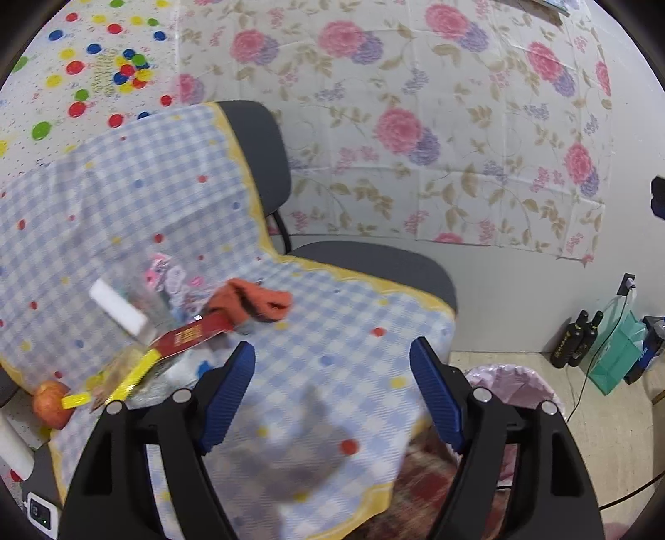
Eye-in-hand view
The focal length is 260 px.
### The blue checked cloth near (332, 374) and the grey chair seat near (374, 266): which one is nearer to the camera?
the blue checked cloth

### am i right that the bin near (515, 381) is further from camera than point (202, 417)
yes

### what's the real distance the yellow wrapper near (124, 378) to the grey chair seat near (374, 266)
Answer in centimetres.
38.5 centimeters

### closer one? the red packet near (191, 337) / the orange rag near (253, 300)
the red packet

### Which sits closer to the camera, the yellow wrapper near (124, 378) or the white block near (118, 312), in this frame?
the yellow wrapper

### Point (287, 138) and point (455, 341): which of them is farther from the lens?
point (455, 341)

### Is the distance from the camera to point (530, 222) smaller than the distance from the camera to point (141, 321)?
no

